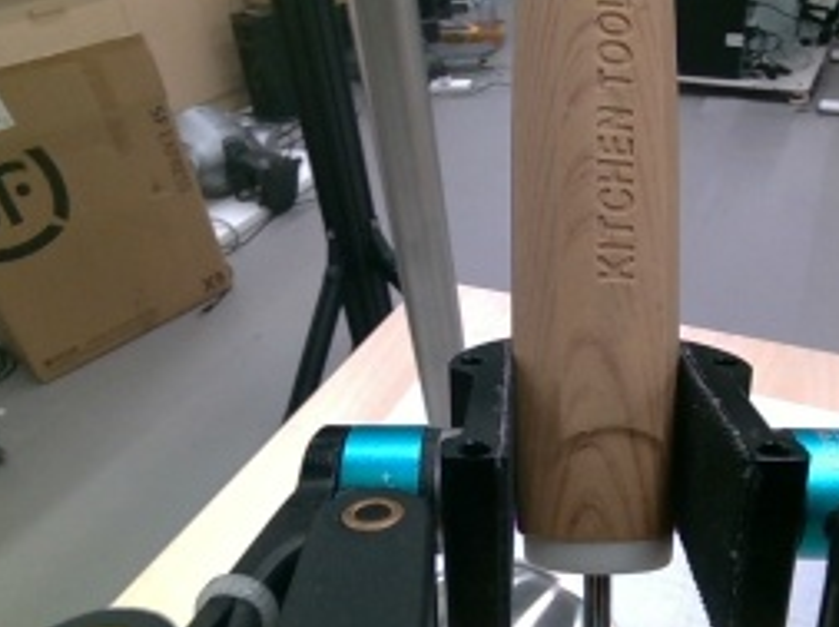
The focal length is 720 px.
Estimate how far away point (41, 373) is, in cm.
160.8
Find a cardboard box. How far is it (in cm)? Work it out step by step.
Pixel: (51, 194)
Edge pixels: (8, 67), (110, 347)
Apparent span = √((110 - 8)² + (347 - 67)²) = 298 px
Physical span ≈ 62.4 cm
Distance from the camera = focal length · physical span / apparent span = 720 · 62.4 / 298 = 150.8 cm
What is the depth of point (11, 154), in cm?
141.5
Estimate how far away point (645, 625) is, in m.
0.422
